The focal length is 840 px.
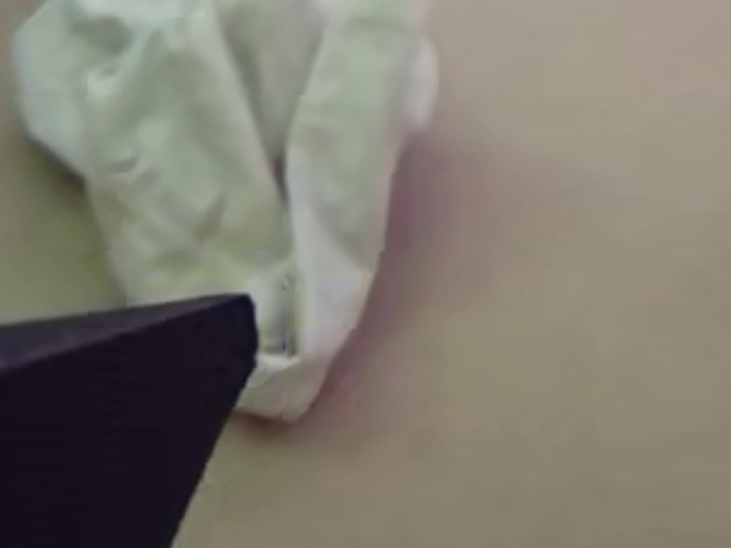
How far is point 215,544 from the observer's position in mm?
270

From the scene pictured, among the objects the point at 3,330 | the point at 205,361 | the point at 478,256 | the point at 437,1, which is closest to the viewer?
the point at 3,330

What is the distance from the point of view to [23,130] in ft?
1.269

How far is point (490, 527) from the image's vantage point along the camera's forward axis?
27.5 centimetres

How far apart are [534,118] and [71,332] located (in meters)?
0.347

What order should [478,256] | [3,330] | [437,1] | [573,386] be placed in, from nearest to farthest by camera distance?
1. [3,330]
2. [573,386]
3. [478,256]
4. [437,1]

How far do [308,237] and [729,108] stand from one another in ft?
0.822

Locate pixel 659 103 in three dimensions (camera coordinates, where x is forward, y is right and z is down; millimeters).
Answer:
(404, 150, -86)

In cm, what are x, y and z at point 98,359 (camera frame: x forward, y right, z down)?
(7.7, -2.6, 0.9)

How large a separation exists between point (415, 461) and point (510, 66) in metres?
0.224

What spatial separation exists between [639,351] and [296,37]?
7.01 inches

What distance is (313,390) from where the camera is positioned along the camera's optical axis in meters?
0.293

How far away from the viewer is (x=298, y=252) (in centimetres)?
28.6

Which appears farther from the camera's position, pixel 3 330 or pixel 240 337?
pixel 240 337

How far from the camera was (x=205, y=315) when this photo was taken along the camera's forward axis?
0.325 ft

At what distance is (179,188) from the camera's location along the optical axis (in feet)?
0.980

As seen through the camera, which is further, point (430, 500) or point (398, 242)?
point (398, 242)

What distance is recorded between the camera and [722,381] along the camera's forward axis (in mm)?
306

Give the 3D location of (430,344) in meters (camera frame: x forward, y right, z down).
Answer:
(0.320, 0.024, 0.027)

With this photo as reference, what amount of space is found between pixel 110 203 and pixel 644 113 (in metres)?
0.260

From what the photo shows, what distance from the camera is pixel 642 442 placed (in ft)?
0.960

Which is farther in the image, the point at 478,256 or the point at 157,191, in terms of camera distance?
the point at 478,256

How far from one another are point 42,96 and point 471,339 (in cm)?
21.4
